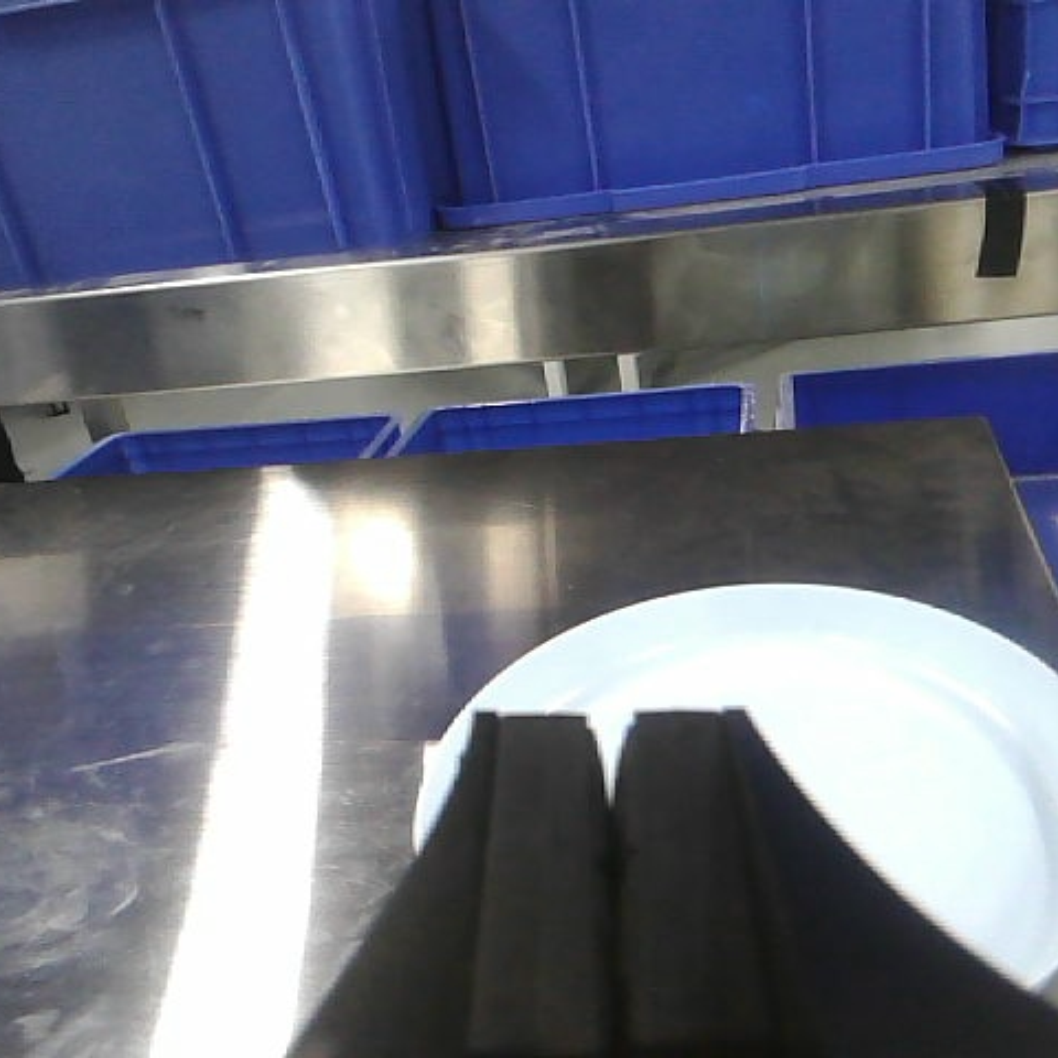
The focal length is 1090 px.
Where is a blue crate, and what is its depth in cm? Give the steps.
Position in the image: (587, 104)
Edge pixels: (448, 113), (986, 91)
Size in pixels = √((986 − 448)² + (113 − 91)²) = 538 px
Real size ≈ 33.0 cm
Distance = focal length × real size ÷ size in pixels = 1090 × 33.0 ÷ 538 = 66.9 cm
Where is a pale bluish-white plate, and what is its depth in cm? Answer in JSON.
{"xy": [935, 739], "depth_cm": 31.9}
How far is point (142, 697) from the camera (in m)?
0.410
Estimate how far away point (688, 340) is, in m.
0.548
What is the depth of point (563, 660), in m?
0.362
